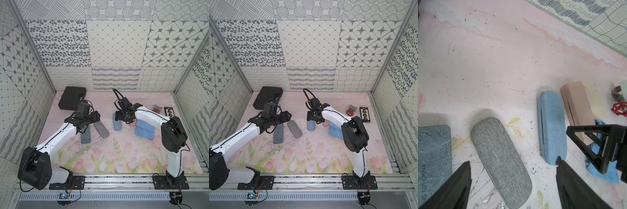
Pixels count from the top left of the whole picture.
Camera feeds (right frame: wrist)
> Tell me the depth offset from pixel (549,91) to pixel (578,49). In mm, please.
141 mm.
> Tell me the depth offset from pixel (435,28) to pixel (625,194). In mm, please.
191 mm.
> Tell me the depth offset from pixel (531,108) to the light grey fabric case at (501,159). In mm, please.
-94 mm.
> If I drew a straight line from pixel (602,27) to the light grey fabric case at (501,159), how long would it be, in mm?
585 mm.
